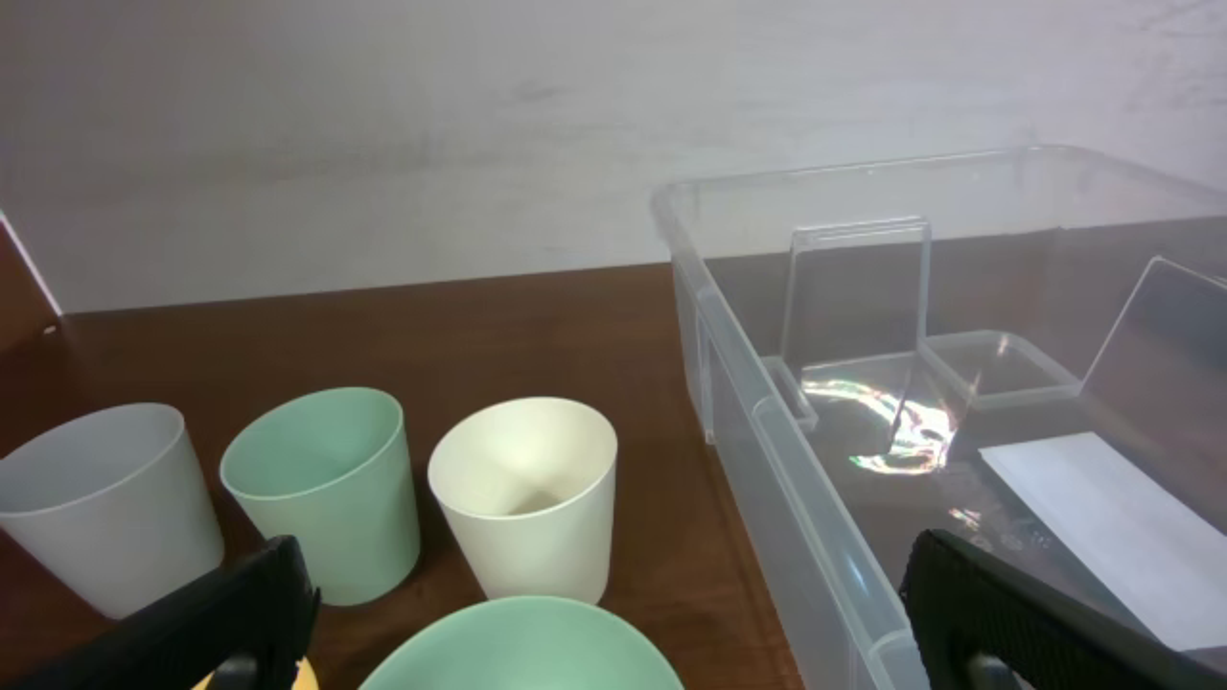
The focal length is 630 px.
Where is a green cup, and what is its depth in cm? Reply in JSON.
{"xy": [282, 472], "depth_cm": 30.2}
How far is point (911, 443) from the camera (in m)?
0.37
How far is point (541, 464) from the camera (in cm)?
30.4
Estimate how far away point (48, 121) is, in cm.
55.3
